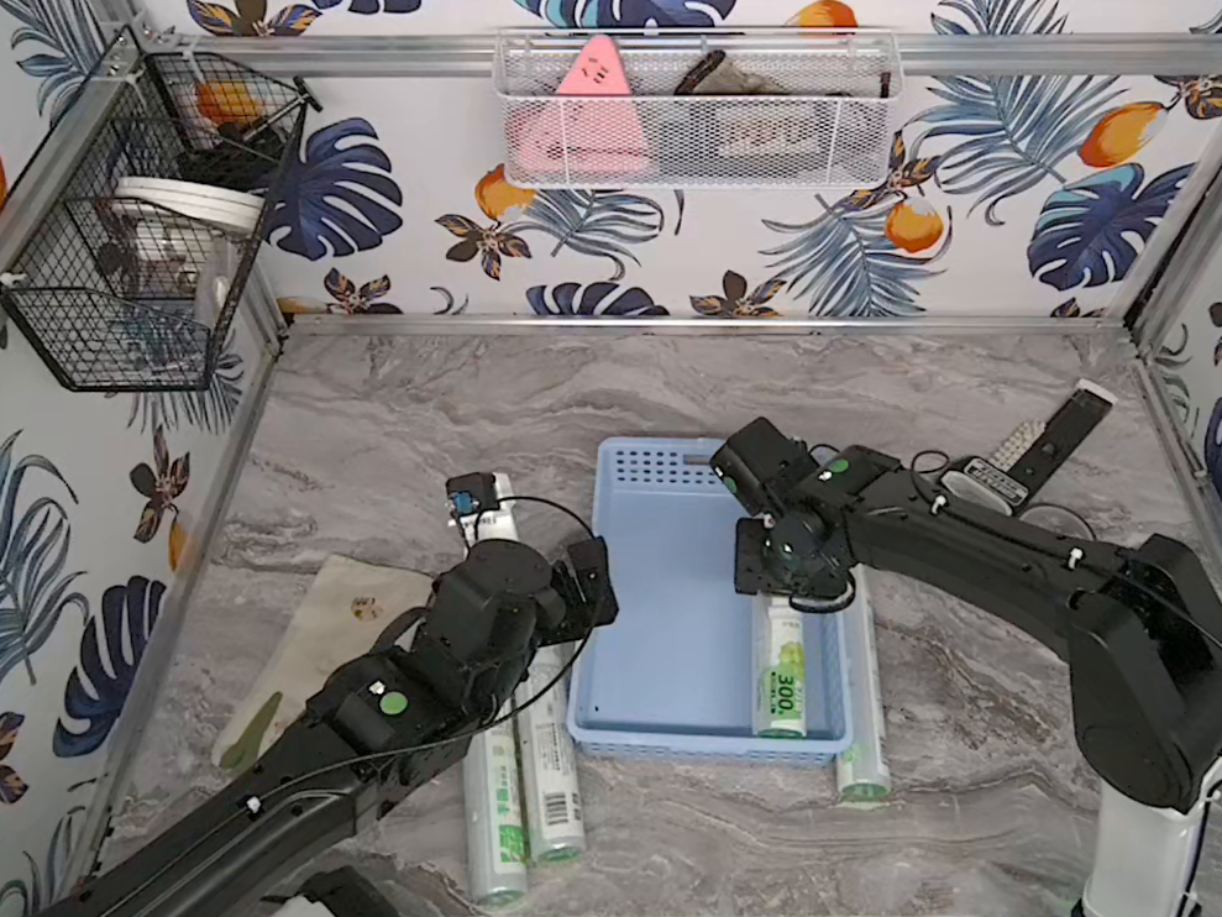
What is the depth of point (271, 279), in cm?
120.8
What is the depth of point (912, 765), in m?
0.875
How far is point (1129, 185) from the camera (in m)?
1.116
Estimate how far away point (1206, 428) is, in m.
1.150
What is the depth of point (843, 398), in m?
1.162
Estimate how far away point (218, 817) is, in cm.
48.5
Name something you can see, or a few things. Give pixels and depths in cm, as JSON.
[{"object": "pink triangular item", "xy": [578, 129], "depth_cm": 88.5}, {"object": "black handheld remote tool", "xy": [1031, 451], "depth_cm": 109.6}]
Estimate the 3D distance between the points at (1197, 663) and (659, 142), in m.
0.633
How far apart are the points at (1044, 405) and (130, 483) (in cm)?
105.3
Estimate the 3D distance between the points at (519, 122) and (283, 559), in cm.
53.5
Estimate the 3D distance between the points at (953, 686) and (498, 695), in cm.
51.6
